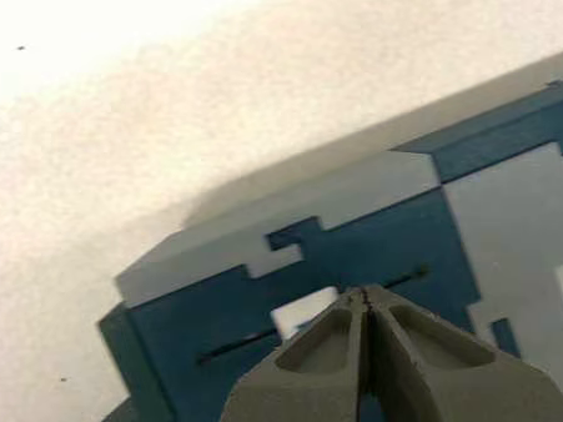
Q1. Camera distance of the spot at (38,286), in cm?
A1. That's 25.4 cm.

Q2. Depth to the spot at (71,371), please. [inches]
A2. Depth: 10.1 in.

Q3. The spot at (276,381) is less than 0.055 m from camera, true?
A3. Nope

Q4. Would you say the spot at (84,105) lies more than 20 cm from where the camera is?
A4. Yep

